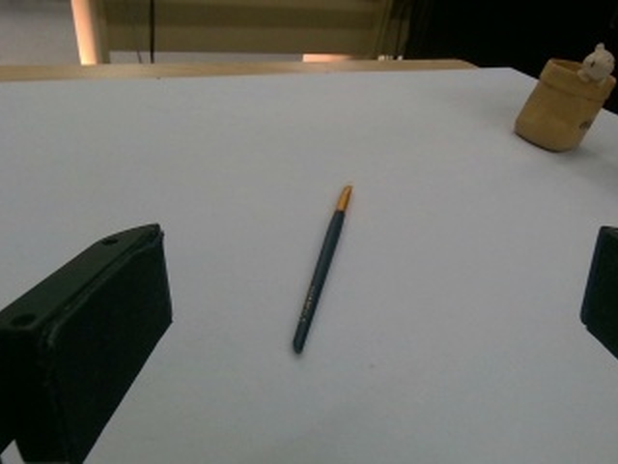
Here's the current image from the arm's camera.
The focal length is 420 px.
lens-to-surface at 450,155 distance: 0.370 metres
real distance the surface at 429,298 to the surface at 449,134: 0.248 metres
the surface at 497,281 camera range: 0.239 metres
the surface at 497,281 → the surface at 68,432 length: 0.228 metres
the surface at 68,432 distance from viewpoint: 0.063 metres
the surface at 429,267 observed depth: 0.238 metres
